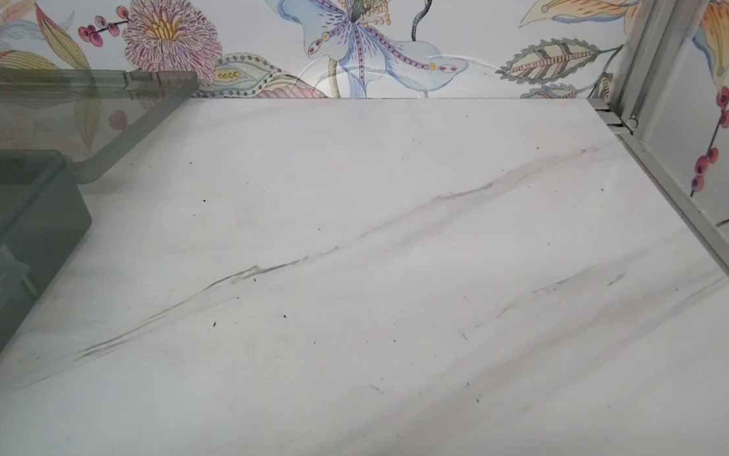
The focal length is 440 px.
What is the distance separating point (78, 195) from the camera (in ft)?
0.910

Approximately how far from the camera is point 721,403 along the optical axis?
7.63 inches

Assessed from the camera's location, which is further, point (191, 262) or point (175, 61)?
point (175, 61)

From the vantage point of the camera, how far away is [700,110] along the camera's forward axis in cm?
37.7

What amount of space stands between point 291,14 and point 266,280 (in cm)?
28.6

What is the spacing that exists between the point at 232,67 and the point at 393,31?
16.7 centimetres

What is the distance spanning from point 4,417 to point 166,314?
0.075 m

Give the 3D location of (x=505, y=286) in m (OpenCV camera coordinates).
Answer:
(0.083, 0.032, 0.252)

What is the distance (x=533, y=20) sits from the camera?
437 millimetres

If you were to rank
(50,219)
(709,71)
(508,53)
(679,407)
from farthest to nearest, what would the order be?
(508,53) > (709,71) > (50,219) > (679,407)

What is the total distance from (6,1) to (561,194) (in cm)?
51.2

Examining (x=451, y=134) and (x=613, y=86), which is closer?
(x=451, y=134)

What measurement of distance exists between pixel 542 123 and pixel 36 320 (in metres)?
0.388

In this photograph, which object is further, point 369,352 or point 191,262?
point 191,262

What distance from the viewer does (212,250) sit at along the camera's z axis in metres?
0.280

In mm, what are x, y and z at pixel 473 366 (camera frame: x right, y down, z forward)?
(54, 65, 213)

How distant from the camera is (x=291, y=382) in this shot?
0.211 metres

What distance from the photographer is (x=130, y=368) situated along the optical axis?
21.8 centimetres

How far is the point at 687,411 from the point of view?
192mm

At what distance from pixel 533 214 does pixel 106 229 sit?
283mm

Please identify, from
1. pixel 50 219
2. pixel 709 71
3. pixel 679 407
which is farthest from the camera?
pixel 709 71

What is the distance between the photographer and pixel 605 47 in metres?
0.446

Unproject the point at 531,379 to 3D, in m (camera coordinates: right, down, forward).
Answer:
(0.082, 0.070, 0.207)
